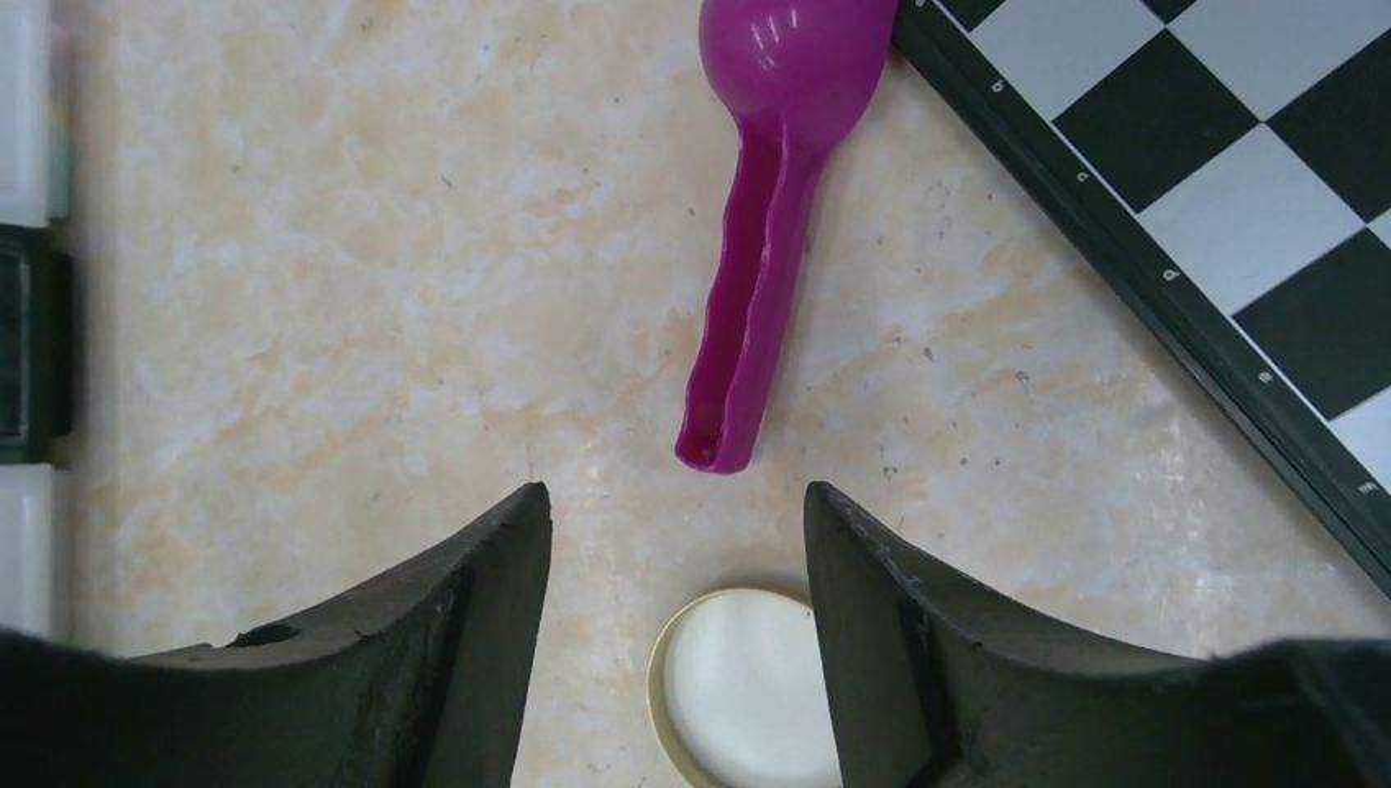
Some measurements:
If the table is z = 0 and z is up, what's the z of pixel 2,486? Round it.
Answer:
Approximately 4 cm
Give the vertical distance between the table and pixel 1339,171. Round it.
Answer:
Approximately 2 cm
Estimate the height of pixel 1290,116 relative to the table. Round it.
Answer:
Approximately 2 cm
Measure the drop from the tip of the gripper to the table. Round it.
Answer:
Approximately 11 cm
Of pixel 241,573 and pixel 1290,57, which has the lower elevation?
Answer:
Pixel 241,573
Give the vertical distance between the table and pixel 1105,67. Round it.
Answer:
Approximately 2 cm
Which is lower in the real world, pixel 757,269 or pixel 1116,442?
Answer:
Pixel 1116,442
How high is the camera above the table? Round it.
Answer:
Approximately 25 cm
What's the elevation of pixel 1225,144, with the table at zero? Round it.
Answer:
Approximately 2 cm
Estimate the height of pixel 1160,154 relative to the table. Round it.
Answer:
Approximately 2 cm
